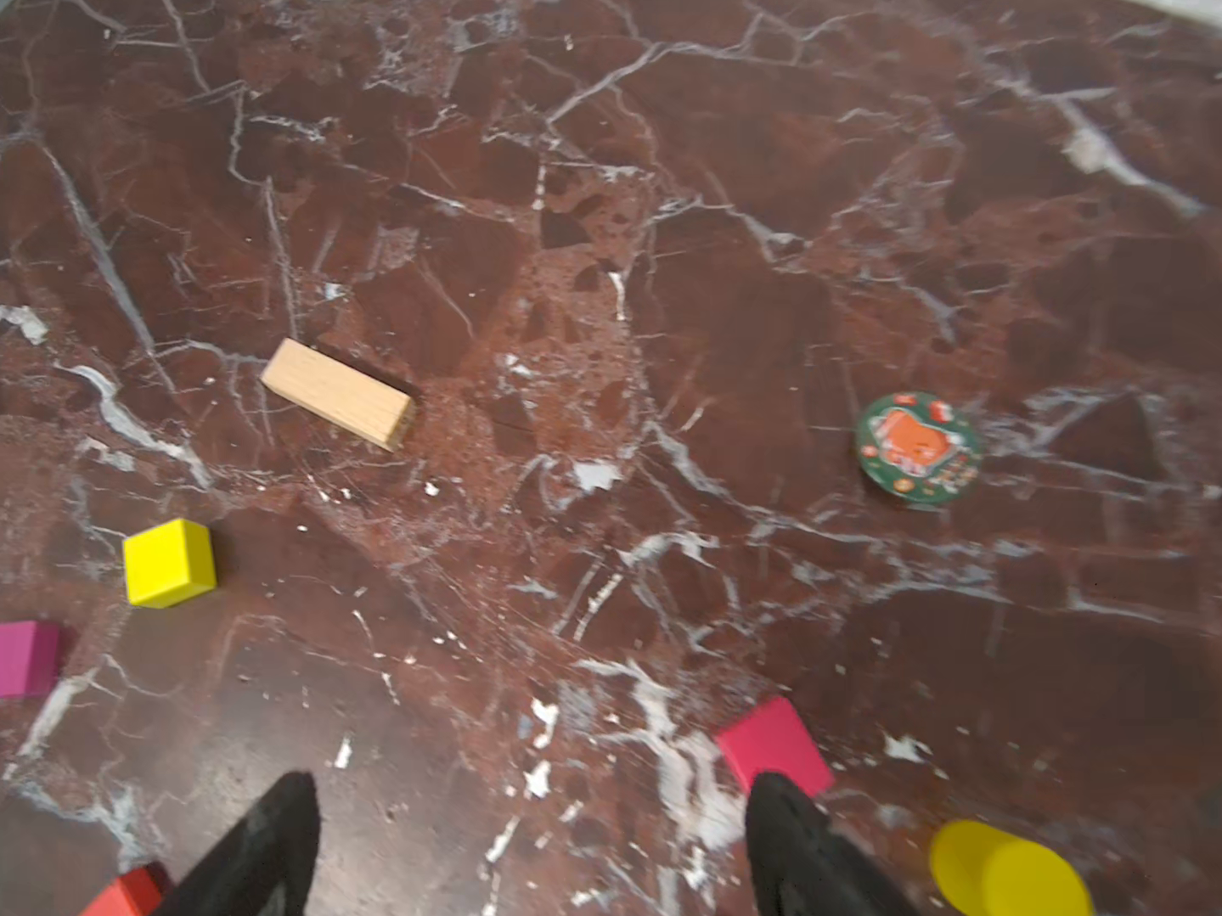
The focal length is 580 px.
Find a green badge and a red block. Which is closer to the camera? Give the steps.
Green badge: at (917, 440), depth: about 24.8 cm
Red block: at (764, 740), depth: about 21.5 cm
Compare the depths: 21.5 < 24.8
Answer: red block
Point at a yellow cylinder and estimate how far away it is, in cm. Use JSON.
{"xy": [1008, 882], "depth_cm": 18.2}
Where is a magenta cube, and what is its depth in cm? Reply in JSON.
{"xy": [12, 663], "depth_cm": 25.9}
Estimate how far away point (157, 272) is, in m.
0.334
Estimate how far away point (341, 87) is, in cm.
36.0
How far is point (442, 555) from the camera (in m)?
0.265
